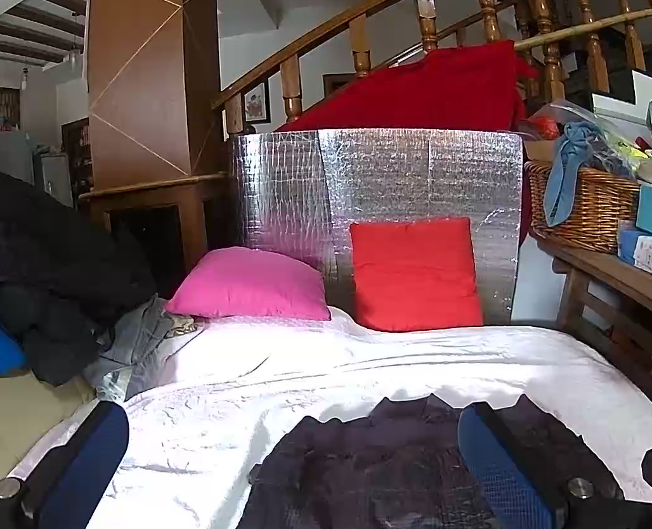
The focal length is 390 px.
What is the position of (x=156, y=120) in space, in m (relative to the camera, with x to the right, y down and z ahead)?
(-0.512, -0.459, 1.069)

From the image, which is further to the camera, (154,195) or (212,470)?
(154,195)

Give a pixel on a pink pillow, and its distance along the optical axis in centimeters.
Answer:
(248, 284), 96.0 centimeters

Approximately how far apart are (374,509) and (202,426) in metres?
0.393

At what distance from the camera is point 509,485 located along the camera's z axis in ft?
0.247

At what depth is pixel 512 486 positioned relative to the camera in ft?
0.241

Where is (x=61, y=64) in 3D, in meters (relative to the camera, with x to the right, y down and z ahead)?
(-3.281, -2.663, 3.649)

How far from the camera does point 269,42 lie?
13.610ft

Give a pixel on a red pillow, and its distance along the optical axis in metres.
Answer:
(413, 275), 1.194 metres

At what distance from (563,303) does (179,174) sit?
4.693 feet

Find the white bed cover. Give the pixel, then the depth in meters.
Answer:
(198,428), 0.641 meters

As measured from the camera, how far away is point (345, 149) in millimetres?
1253

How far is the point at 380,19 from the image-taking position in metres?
3.640

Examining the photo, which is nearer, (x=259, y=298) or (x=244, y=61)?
(x=259, y=298)

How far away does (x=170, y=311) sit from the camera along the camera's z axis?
92.7 centimetres

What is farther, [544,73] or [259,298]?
[544,73]

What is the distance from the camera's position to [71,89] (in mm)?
3965

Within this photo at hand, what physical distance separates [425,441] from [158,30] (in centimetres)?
129.7

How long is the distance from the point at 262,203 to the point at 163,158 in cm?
38.0

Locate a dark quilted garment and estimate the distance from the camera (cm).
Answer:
(382, 498), 39.6 cm

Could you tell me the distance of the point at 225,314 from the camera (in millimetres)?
948
